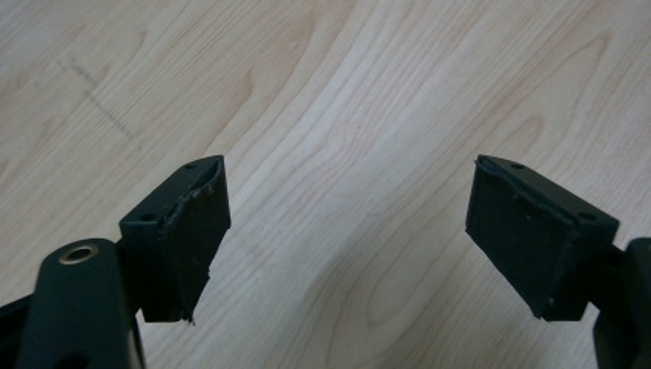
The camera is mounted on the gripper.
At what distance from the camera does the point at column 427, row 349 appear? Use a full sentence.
From where the picture was taken, the point at column 427, row 349 is about 111 millimeters away.
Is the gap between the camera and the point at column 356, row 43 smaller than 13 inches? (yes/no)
yes
